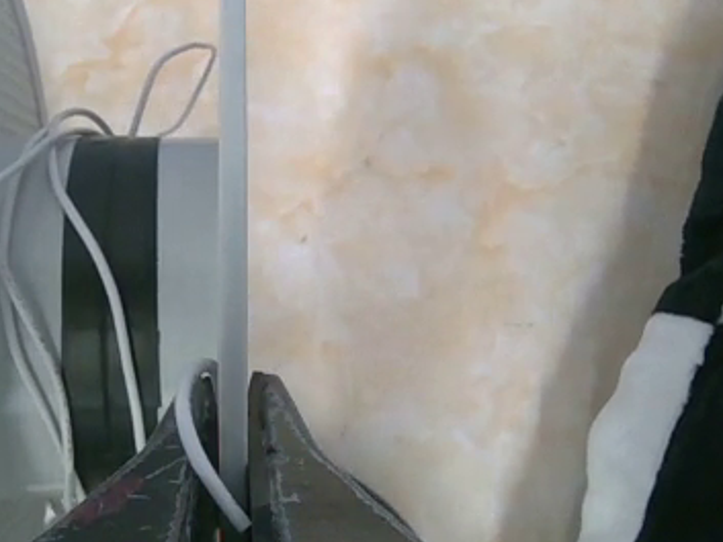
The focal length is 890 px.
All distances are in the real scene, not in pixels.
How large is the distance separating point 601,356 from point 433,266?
0.275ft

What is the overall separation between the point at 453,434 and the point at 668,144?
163mm

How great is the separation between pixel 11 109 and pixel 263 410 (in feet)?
0.358

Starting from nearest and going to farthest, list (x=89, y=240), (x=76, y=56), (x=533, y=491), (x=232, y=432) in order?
1. (x=232, y=432)
2. (x=89, y=240)
3. (x=533, y=491)
4. (x=76, y=56)

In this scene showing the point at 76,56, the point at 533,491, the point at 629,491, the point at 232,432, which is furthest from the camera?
the point at 76,56

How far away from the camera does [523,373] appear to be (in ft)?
1.338

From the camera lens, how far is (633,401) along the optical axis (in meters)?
0.346

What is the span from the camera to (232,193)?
12.3 centimetres

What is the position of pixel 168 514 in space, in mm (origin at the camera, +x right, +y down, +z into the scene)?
(-19, 24, 86)

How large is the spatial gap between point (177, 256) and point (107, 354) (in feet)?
0.073

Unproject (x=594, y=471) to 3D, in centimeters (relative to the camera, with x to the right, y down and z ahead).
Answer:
(8.9, 7.8, 35.5)

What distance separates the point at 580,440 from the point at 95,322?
29.3 cm

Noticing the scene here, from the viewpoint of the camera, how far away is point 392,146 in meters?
0.420

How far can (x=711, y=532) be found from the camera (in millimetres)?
281

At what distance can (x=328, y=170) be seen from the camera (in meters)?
0.420

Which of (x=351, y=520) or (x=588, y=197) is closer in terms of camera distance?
(x=351, y=520)

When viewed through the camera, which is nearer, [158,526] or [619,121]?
[158,526]

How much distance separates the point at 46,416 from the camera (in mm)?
162

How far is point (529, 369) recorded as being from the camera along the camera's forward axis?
1.339 feet

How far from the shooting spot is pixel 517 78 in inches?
16.55

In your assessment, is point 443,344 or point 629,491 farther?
point 443,344

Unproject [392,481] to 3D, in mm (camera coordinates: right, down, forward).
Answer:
(13, 96, 406)

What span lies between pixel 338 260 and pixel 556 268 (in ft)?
0.322
